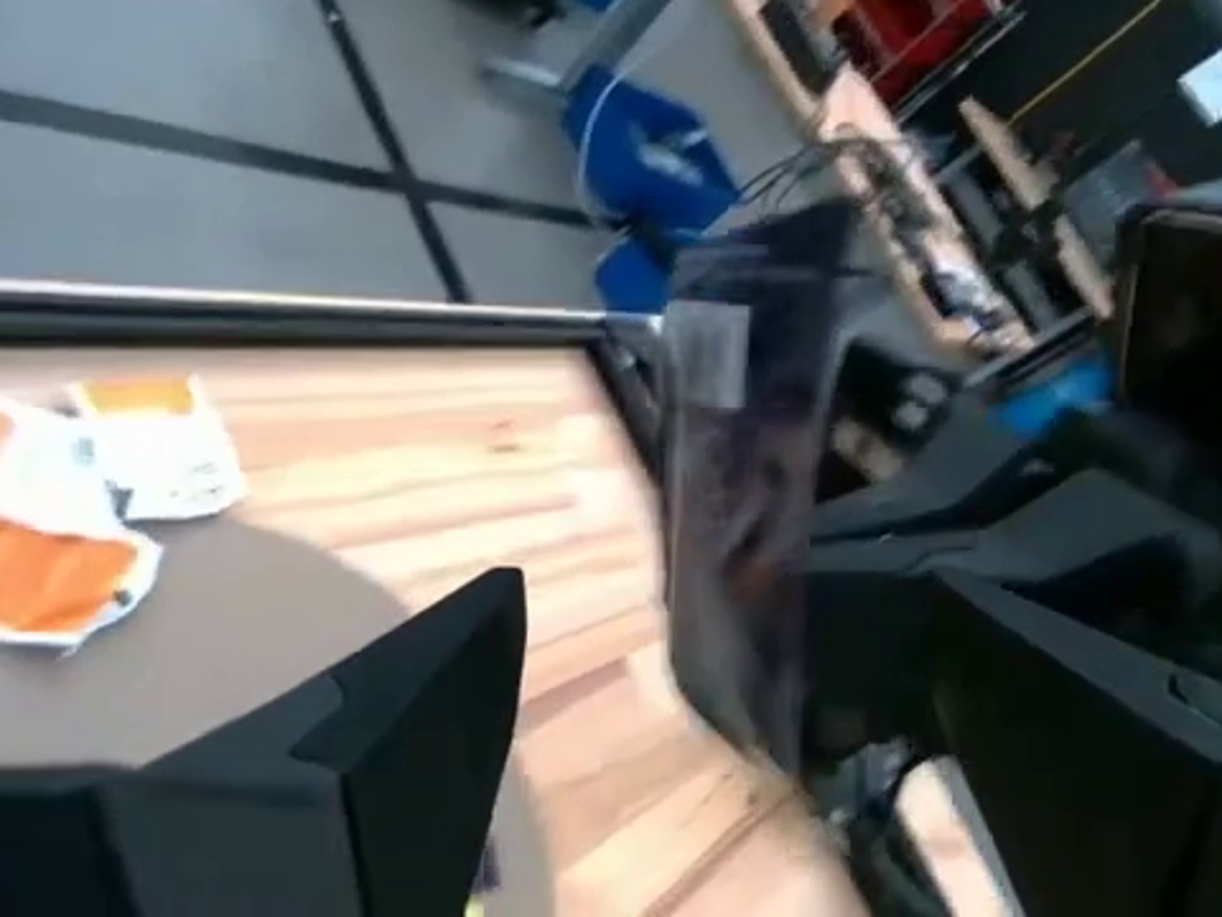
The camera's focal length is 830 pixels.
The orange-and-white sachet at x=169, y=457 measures 6.5 cm across.
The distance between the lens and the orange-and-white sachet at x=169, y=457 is 40.6 cm.
